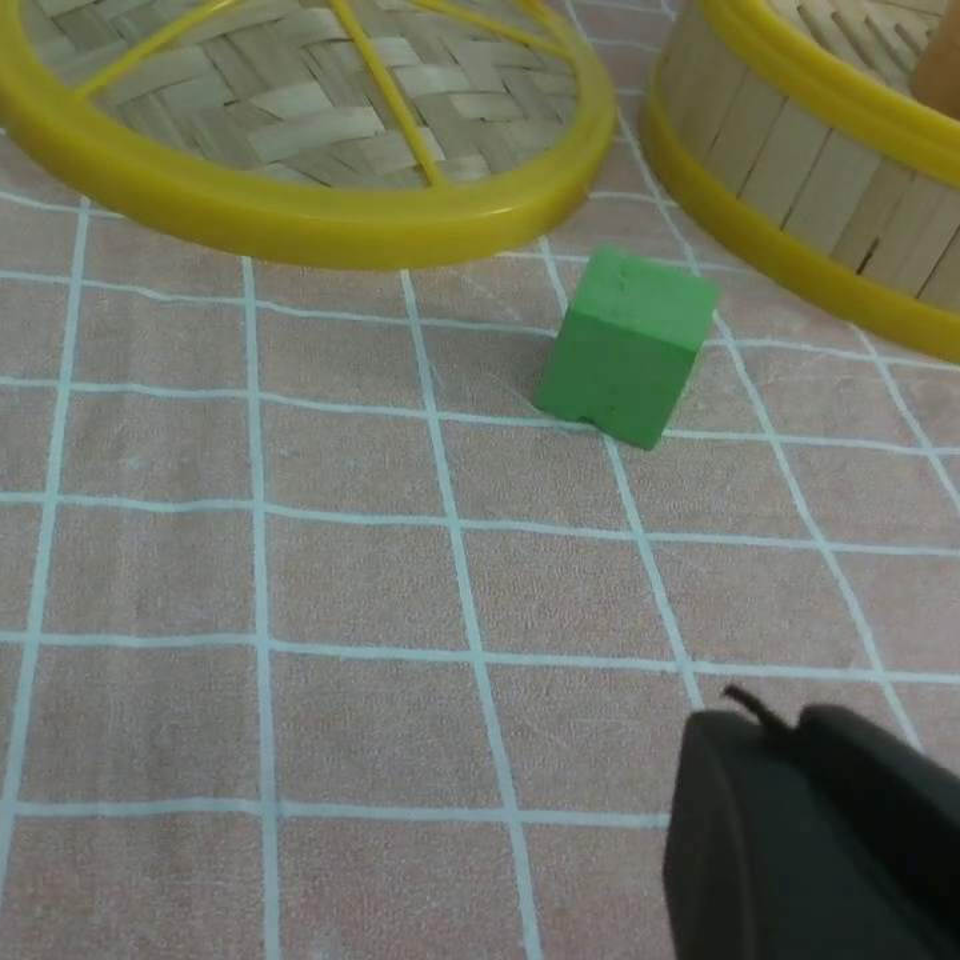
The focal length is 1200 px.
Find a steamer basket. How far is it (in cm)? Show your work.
Pixel: (367, 135)
Endpoints: (11, 134), (611, 134)
Span in pixels = 611 - 11 = 600 px
Physical span ≈ 19.9 cm
Depth = focal length × physical span / span in pixels = 1200 × 19.9 / 600 = 39.8 cm
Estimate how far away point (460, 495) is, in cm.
29.8
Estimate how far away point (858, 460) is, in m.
0.332
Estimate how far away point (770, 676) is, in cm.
27.2
